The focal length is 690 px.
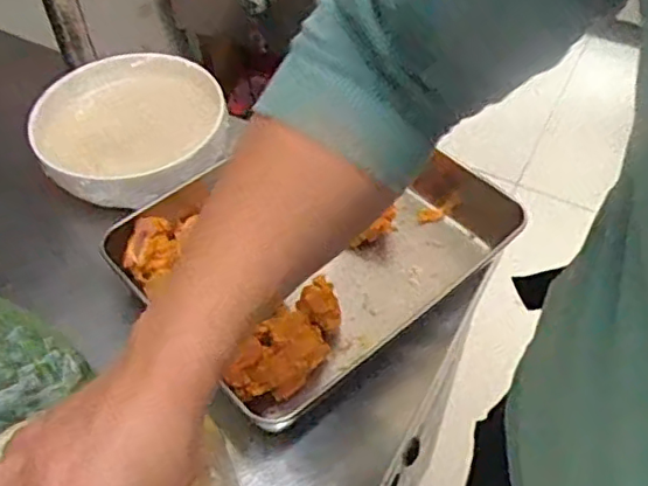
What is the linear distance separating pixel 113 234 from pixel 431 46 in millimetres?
370

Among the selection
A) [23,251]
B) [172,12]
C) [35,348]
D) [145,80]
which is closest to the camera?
[35,348]

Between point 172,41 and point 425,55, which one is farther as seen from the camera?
point 172,41

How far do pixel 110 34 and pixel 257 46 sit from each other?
0.29 m

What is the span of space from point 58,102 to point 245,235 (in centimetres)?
41.7

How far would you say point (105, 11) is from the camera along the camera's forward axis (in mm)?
1426

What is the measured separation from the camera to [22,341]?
0.51m

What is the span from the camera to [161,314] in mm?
353

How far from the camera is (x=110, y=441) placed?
1.122 feet

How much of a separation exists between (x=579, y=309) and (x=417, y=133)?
0.368 ft

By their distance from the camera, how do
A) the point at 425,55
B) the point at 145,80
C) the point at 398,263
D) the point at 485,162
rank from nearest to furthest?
the point at 425,55
the point at 485,162
the point at 398,263
the point at 145,80

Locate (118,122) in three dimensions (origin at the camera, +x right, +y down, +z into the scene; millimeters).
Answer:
(-206, -121, 687)

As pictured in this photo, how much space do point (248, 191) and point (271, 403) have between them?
0.807ft

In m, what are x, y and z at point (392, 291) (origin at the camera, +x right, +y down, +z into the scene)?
(0.061, 0.043, 0.622)

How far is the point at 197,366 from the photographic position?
34.7cm

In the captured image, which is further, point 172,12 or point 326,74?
point 172,12

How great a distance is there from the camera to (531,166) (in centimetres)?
50.1

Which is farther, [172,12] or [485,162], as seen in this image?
[172,12]

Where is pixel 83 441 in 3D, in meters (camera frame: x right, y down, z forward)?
(-0.121, 0.100, 0.345)

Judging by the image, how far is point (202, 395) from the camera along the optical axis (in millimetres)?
351

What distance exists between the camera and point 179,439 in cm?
34.8

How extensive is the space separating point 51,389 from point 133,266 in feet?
0.45

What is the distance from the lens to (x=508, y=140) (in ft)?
1.64
